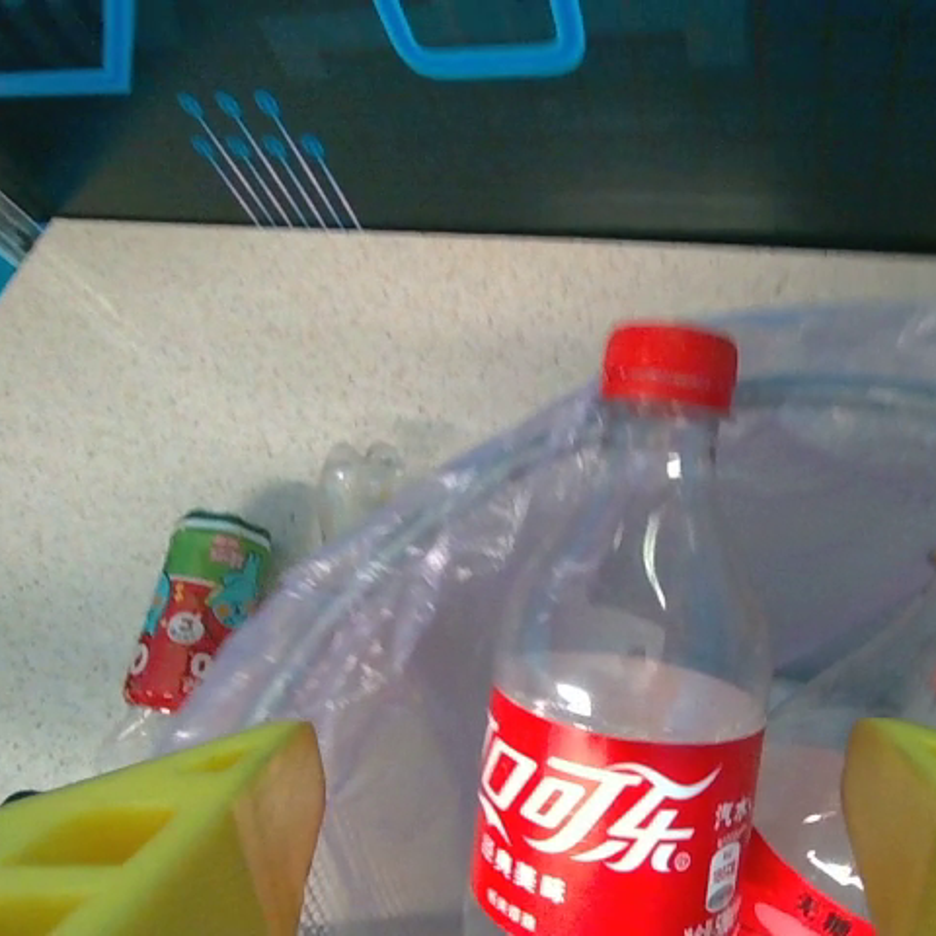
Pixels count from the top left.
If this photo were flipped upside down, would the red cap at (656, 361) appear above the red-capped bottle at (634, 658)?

No

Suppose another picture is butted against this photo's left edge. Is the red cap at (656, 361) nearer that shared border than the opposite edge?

No

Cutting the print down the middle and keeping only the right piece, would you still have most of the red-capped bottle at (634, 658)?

Yes

